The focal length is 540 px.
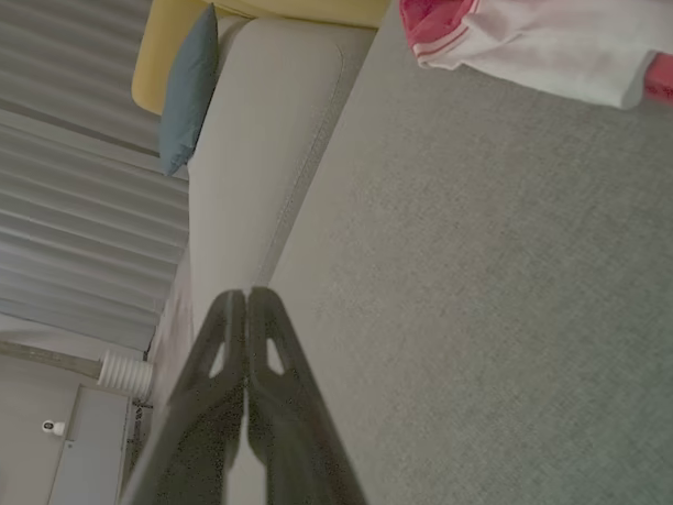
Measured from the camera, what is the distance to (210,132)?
1354 millimetres

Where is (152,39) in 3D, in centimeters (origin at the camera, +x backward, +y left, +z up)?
(-265.0, 92.9, 108.7)

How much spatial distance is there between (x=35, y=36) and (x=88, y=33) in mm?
340

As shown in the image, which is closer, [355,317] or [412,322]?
[412,322]

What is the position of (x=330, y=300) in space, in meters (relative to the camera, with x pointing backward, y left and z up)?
(-0.331, 0.004, -0.029)

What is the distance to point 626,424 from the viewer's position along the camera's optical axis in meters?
0.162

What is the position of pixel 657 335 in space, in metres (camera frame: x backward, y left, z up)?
(-0.161, -0.086, -0.022)

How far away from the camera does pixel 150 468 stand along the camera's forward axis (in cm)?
6.3

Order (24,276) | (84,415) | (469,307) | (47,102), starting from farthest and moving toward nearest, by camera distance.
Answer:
(24,276) → (47,102) → (84,415) → (469,307)

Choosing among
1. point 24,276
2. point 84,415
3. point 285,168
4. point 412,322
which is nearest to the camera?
point 412,322

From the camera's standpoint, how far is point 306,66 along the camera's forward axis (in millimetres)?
729

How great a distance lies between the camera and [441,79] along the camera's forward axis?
0.969ft

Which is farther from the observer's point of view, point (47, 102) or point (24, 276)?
point (24, 276)

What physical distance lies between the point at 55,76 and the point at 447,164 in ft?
12.513

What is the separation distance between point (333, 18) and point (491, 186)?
0.548 m

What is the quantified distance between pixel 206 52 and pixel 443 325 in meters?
1.667

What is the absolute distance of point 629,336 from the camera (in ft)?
0.549

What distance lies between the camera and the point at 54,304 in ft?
13.051

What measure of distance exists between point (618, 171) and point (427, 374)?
10.3 centimetres

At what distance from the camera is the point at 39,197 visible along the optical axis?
362.8cm

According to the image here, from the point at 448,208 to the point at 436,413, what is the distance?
0.293ft

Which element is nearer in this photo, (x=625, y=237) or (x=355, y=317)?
(x=625, y=237)

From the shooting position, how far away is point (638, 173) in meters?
0.178
